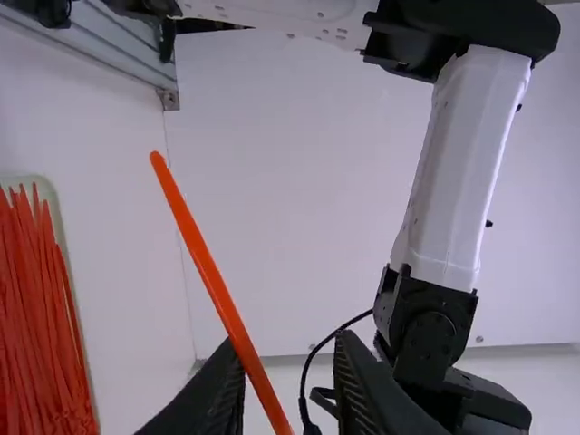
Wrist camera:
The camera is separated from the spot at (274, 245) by 33.2 in.
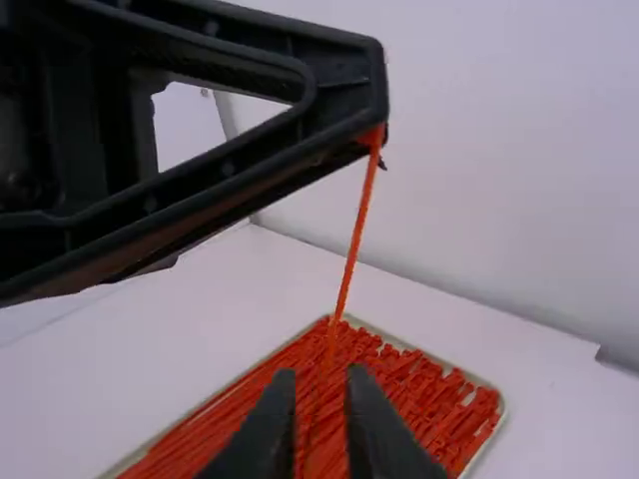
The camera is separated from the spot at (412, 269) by 25.3 in.
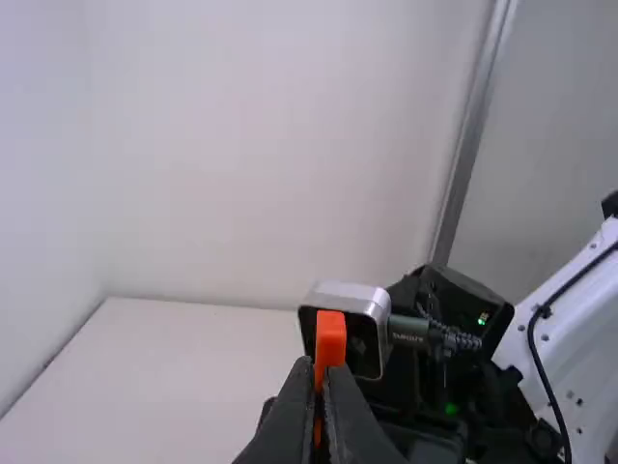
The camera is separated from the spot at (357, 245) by 36.4 in.
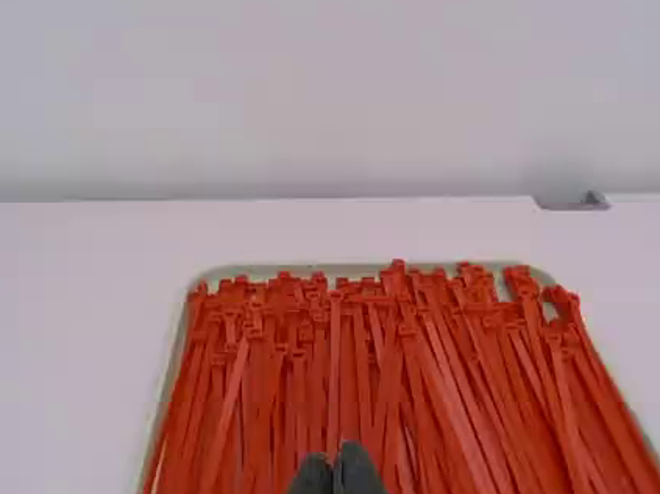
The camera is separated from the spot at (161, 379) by 14.2 in.
